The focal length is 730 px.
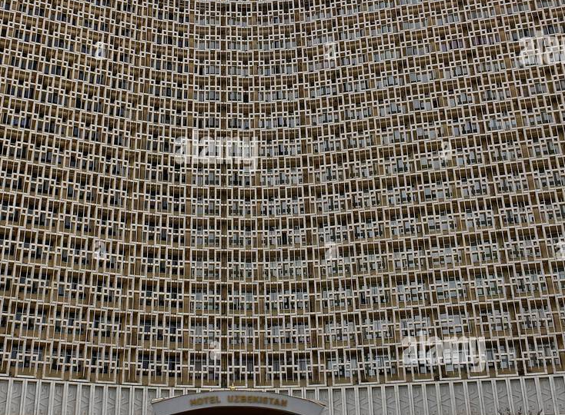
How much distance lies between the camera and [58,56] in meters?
75.3

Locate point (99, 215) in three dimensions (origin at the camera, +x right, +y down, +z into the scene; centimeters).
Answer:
(-1822, 82, 7182)

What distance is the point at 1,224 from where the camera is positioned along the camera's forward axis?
67011 mm

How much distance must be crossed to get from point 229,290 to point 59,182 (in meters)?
20.1

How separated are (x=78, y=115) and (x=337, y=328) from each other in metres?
33.9

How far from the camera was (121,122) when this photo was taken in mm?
76116

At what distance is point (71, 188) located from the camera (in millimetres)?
71367

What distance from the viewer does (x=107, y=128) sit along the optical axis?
75.1 metres

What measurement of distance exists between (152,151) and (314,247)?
1984 cm

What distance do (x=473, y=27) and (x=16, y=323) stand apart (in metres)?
55.7

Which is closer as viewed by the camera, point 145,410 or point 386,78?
point 145,410

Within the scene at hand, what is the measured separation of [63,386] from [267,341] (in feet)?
65.1

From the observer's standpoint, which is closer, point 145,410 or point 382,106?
point 145,410

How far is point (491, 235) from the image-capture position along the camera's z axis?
7251cm

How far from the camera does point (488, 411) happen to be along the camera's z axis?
6718cm

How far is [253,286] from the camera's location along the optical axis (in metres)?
74.5

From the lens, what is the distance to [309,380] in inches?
2768

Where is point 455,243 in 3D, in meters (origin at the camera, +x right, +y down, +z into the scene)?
(16.61, 3.44, 72.86)

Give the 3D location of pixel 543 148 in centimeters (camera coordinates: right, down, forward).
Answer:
(2551, -582, 7442)

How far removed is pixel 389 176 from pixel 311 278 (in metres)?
13.3
